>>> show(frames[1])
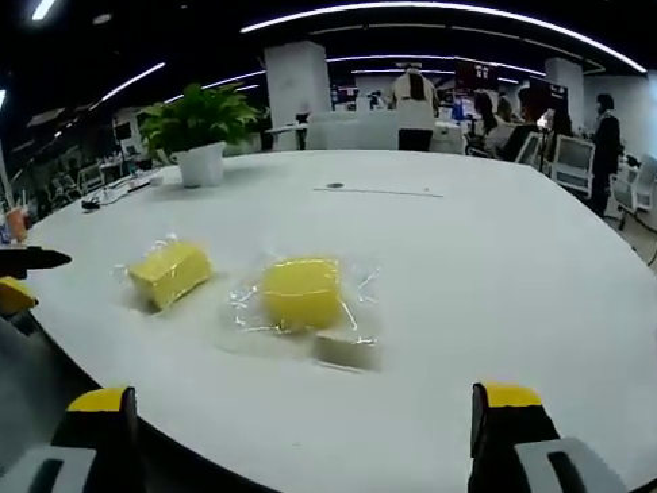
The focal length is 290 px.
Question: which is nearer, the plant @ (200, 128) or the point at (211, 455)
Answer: The point at (211, 455)

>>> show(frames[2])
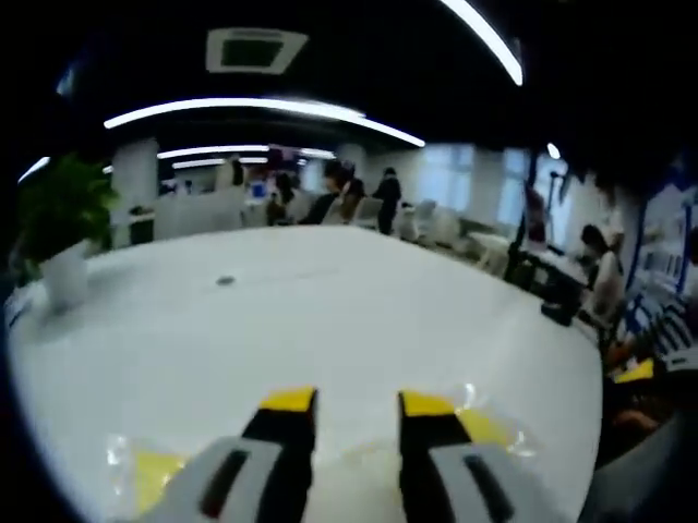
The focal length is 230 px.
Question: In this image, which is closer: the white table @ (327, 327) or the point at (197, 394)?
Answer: The point at (197, 394)

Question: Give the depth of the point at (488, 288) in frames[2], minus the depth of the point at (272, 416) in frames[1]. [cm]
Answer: 35.7 centimeters

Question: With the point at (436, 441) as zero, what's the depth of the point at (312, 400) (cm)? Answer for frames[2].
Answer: Around 3.5 centimeters

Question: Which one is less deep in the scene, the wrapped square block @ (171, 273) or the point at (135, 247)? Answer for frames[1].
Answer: The wrapped square block @ (171, 273)

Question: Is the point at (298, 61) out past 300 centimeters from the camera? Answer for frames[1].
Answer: Yes

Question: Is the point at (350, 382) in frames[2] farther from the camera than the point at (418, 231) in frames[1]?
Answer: No

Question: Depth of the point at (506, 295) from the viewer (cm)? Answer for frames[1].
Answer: Around 27.2 centimeters

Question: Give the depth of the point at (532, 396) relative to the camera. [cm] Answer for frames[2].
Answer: Around 19.2 centimeters

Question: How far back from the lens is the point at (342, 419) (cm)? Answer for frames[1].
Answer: Around 17.0 centimeters

